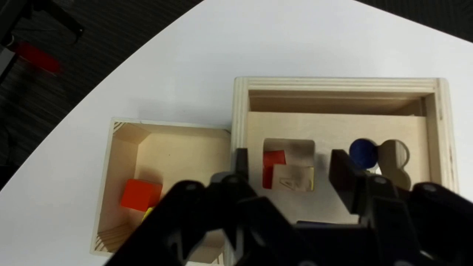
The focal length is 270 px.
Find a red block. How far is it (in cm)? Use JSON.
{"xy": [142, 194], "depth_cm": 29.0}
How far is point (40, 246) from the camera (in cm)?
32.4
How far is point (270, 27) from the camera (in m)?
0.353
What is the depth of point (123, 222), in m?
0.301
